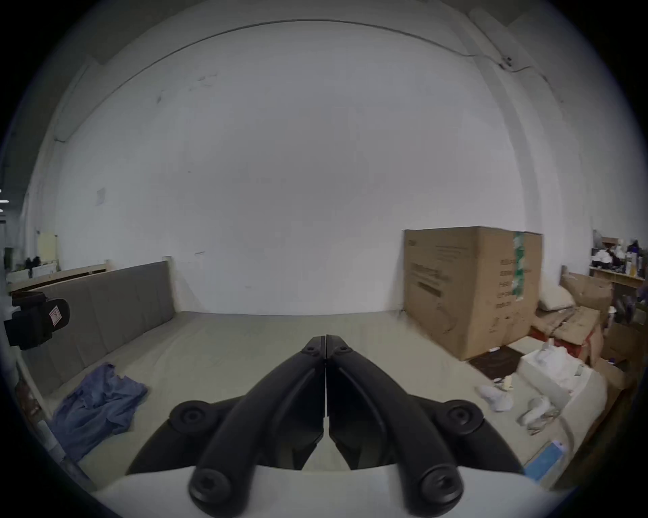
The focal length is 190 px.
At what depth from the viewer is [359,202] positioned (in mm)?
1048

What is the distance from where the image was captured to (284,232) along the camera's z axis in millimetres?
1050

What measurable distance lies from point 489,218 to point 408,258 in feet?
2.800

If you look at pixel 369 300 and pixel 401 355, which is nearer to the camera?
pixel 401 355

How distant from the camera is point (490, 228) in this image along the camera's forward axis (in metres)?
0.479

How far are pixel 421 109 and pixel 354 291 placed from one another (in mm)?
1374

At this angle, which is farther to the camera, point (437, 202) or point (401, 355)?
point (437, 202)

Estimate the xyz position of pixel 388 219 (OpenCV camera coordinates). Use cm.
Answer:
(37.6, -23.6, 106.5)

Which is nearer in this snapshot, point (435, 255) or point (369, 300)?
point (435, 255)

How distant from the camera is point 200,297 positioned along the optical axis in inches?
42.05

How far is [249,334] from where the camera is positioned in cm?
82.2

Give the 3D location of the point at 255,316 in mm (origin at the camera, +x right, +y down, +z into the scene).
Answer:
(-404, 336, 1052)

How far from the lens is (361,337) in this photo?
80.0 cm

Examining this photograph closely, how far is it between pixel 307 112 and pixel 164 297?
57.43 inches

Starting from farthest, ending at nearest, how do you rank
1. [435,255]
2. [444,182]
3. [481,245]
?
[444,182] → [435,255] → [481,245]

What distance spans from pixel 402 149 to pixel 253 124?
3.122ft

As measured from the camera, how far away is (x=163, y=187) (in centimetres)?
96.8

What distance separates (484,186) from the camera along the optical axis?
3.483 feet

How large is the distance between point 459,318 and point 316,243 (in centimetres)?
79.4

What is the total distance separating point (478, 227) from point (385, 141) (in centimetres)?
82.2

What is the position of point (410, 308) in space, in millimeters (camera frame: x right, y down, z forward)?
(497, 282, 1010)

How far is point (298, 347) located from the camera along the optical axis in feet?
2.391

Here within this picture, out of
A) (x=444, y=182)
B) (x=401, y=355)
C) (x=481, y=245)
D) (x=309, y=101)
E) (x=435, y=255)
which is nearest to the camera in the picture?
(x=481, y=245)
